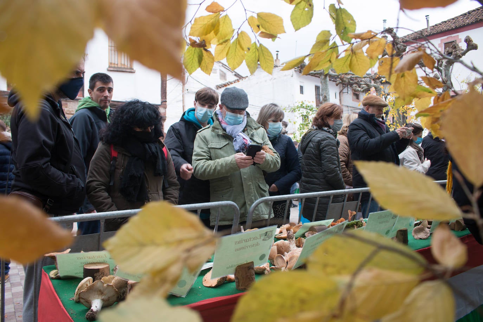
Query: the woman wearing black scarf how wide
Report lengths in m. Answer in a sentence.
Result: It's about 0.49 m across.
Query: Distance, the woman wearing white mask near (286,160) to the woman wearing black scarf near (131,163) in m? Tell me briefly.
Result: Around 1.39 m.
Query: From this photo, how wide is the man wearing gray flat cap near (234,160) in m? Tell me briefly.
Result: About 0.55 m.
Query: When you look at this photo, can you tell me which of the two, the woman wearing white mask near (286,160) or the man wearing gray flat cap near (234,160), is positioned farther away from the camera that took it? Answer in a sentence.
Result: I think the woman wearing white mask.
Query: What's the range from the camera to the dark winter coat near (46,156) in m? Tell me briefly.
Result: 2.29 m.
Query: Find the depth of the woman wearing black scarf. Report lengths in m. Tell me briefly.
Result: Looks like 2.60 m.
